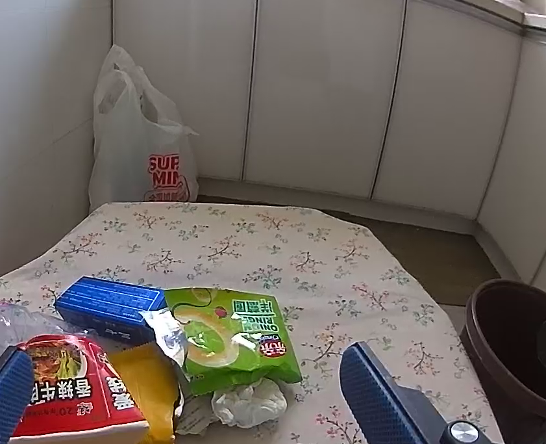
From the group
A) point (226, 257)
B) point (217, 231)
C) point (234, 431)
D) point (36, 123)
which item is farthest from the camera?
point (36, 123)

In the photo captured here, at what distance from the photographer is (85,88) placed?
877mm

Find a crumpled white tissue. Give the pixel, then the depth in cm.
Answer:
[245, 402], 31.7 cm

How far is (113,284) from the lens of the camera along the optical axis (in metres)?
0.40

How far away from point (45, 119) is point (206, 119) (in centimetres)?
49.0

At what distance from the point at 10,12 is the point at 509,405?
94.6 cm

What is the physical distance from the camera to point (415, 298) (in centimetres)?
54.0

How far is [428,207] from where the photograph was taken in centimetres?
125.0

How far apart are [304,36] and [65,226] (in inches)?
31.21

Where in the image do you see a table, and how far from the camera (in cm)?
(258, 255), 57.4 cm

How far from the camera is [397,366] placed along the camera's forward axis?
1.385 feet

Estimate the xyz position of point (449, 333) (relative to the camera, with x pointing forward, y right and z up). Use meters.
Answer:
(0.483, 0.241, -0.141)

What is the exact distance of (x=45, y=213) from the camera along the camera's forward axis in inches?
30.33

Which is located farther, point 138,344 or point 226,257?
point 226,257

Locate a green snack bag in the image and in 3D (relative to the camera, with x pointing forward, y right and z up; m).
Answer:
[233,338], at (0.354, -0.034, -0.106)

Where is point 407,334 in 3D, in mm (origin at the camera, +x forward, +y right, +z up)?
(474, 175, -137)

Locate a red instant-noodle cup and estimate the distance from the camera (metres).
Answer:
[73,399], 0.241 metres

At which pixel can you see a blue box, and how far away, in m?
(111, 303), 0.375 m

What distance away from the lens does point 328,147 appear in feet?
3.80

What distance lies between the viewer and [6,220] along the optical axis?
24.48 inches

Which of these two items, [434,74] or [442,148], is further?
[442,148]

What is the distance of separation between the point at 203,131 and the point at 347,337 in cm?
83.2

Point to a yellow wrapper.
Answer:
[147,399]
